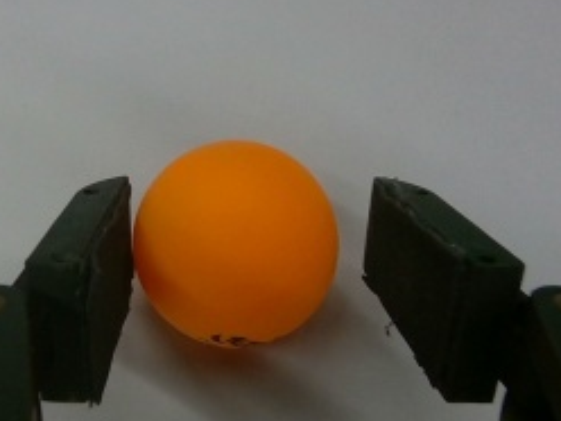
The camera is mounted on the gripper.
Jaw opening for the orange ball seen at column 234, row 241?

3.2 cm

